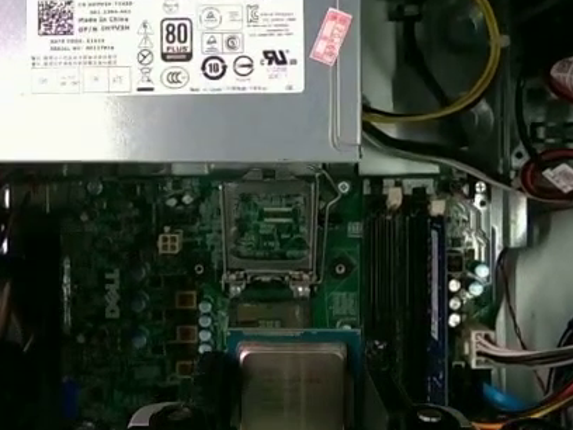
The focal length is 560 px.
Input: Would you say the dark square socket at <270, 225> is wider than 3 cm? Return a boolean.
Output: true
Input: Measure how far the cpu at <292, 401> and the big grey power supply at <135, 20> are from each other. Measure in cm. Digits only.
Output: 11.3
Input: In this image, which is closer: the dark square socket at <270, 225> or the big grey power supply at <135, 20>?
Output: big grey power supply
